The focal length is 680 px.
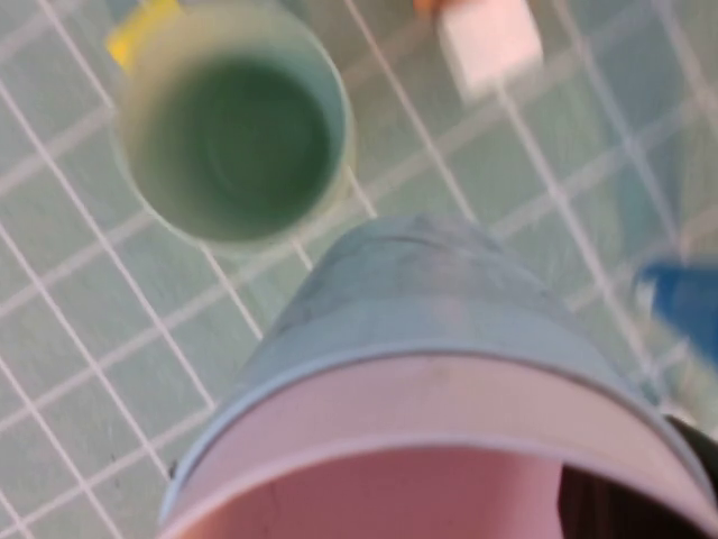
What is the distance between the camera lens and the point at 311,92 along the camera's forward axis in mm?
315

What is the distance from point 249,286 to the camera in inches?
13.48

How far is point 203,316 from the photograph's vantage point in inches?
13.56

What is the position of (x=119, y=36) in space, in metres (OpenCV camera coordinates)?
(-0.105, -0.111, 0.312)

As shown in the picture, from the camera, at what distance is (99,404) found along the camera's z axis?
1.151 feet

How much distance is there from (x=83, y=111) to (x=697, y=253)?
12.25 inches

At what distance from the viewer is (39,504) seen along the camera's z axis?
35.9 centimetres

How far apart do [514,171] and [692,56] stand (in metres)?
0.103

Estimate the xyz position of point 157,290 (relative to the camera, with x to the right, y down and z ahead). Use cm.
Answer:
(-9.7, 0.6, 34.2)

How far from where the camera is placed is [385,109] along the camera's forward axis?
1.096 feet

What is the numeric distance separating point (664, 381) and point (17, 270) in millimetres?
334

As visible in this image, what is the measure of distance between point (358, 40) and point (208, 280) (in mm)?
139

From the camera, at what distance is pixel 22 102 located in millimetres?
330

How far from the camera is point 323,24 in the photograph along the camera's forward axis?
327 mm

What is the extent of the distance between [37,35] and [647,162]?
0.303 m

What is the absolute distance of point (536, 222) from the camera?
1.121 feet

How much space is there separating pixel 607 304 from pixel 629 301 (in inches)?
0.46

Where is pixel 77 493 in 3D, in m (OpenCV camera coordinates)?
(-0.143, 0.113, 0.358)
